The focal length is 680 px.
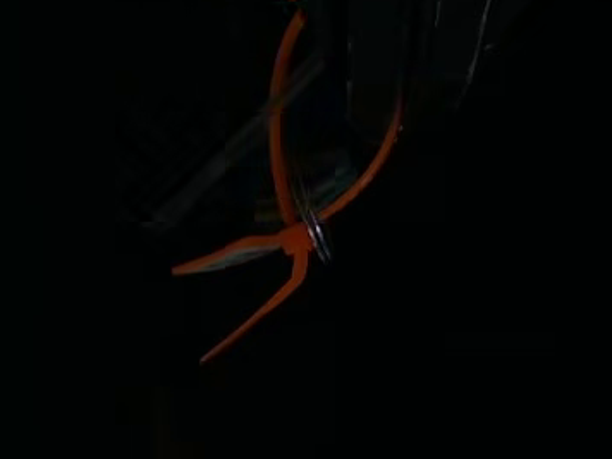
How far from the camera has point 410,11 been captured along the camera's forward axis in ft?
0.248

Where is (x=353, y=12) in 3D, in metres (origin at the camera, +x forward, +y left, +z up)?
(0.077, -0.005, 0.025)

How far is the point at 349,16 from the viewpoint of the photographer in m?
0.077

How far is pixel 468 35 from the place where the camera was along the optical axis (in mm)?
78

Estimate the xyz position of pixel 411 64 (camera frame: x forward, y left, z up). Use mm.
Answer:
(83, -13, 21)

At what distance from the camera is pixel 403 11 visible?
0.075 m

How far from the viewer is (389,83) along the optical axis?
87 millimetres

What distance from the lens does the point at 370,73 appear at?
0.085m

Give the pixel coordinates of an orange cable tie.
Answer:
[293,232]

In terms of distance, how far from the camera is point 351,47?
82mm

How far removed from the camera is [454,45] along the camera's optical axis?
0.261 ft
